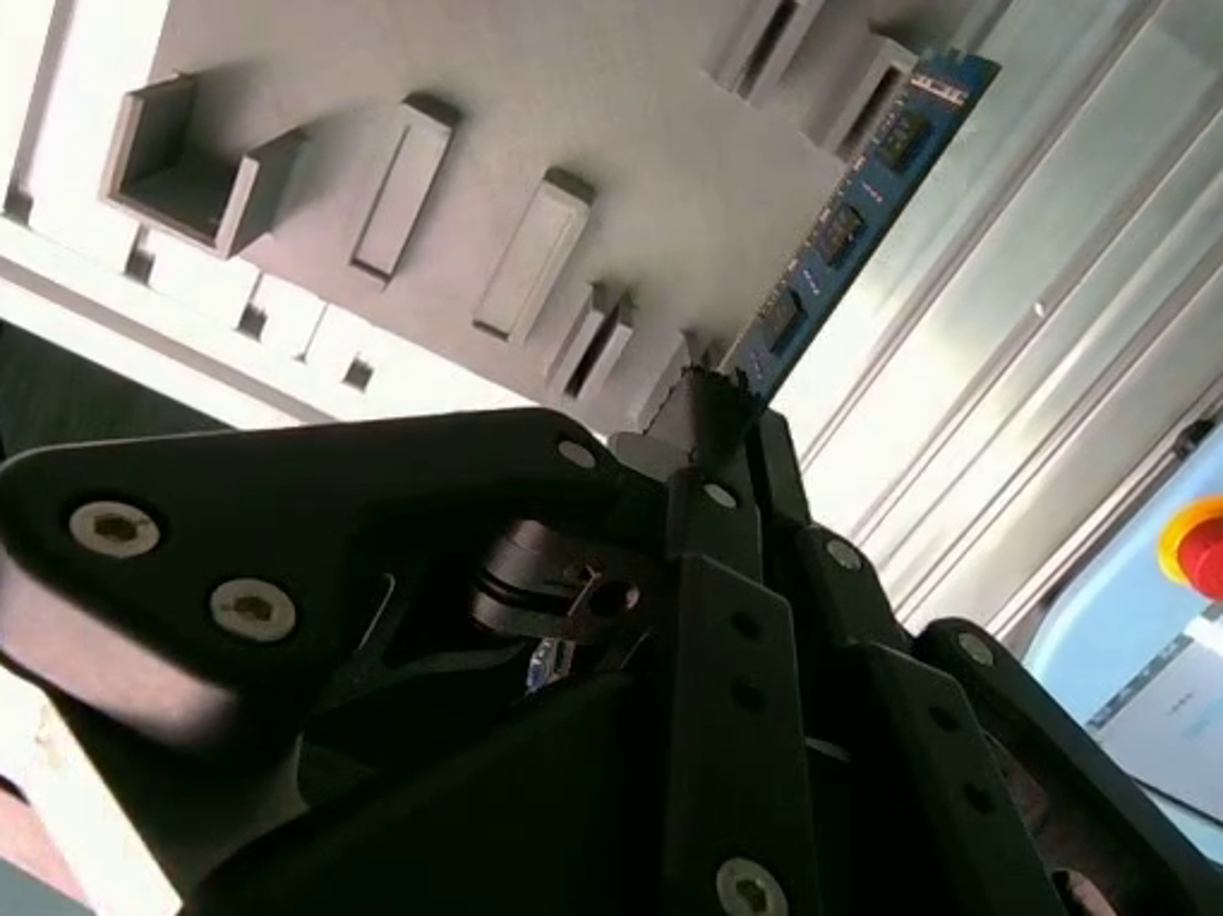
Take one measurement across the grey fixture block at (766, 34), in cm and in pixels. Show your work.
True size ≈ 1.7 cm
Edge pixels: (742, 19), (795, 53)
Size in the image = √((795 - 742)² + (53 - 19)²) = 63 px
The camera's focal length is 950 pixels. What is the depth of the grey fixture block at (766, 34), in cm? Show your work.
Distance from the camera = focal length × true size / size in the image = 950 × 1.7 / 63 = 25.6 cm
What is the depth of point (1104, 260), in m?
0.33
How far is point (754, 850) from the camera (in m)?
0.07
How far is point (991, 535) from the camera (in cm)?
38.3
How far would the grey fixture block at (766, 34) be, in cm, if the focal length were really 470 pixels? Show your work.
Distance from the camera = focal length × true size / size in the image = 470 × 1.7 / 63 = 12.7 cm
